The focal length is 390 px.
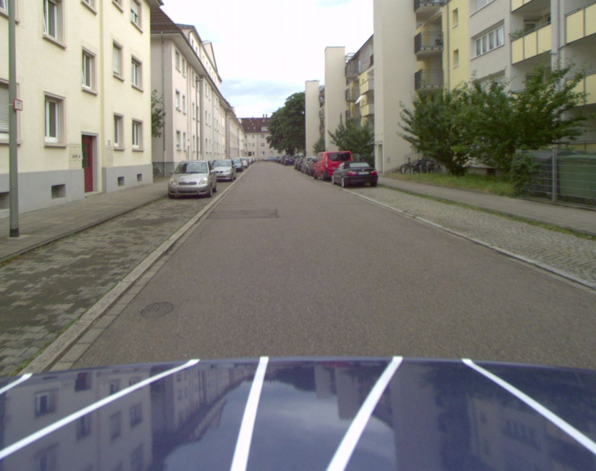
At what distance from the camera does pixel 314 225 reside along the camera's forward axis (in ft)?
31.8

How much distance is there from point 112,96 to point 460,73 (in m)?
21.8

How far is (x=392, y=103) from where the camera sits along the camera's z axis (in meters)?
28.9

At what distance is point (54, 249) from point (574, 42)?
20.5 metres

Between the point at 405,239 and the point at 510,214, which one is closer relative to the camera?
the point at 405,239

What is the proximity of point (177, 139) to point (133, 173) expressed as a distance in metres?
11.0

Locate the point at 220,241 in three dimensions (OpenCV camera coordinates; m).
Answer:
(-1.59, 0.11, 7.97)

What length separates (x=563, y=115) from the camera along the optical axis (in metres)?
17.6

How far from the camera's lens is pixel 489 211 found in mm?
11629

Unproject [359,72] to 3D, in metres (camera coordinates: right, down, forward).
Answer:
(8.48, -22.30, 52.08)

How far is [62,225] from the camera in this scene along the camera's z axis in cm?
907

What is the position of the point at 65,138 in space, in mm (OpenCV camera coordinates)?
(-7261, -2955, 11386)

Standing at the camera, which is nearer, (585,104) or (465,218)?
(465,218)

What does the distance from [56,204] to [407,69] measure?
25.8m

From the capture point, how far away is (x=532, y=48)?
18.9 meters

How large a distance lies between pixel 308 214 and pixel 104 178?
28.1 ft

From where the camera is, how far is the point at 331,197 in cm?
1638

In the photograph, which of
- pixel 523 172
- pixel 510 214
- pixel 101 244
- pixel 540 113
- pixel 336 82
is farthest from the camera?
pixel 336 82

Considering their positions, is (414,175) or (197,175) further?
(414,175)

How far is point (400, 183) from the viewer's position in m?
21.7

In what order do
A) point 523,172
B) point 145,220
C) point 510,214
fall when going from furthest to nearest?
point 523,172
point 510,214
point 145,220

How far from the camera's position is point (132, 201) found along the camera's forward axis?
1385cm

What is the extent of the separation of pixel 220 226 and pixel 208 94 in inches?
1421
